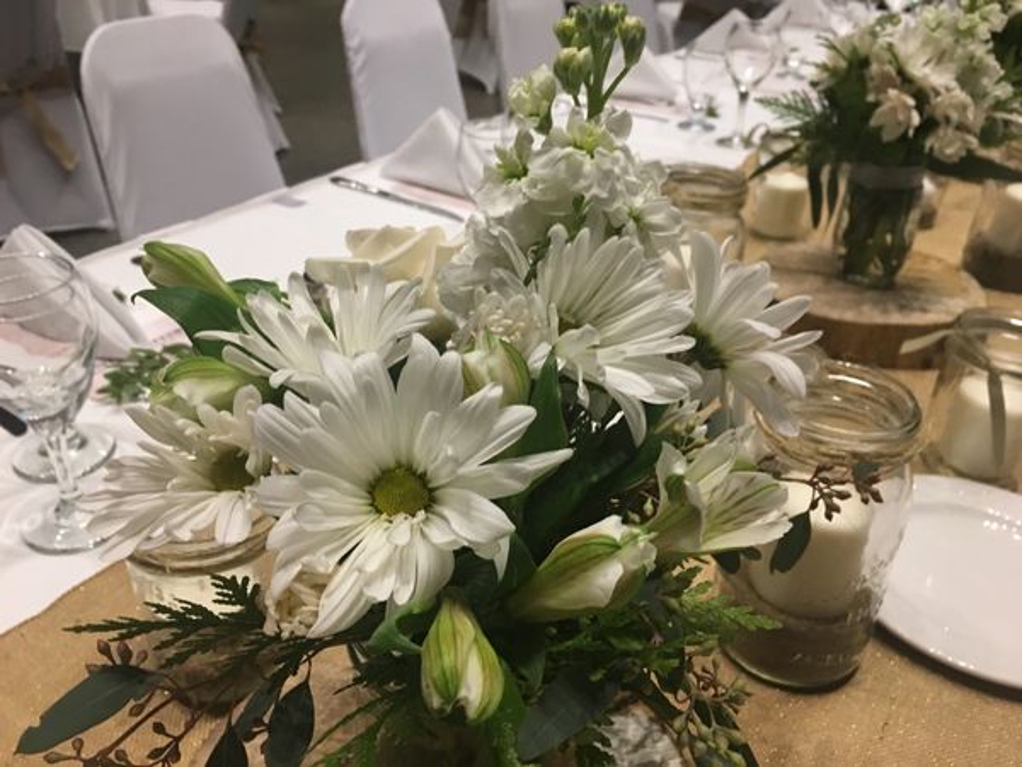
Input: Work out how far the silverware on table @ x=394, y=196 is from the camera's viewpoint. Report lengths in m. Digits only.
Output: 1.877
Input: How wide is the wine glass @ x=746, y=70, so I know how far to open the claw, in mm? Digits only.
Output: 60
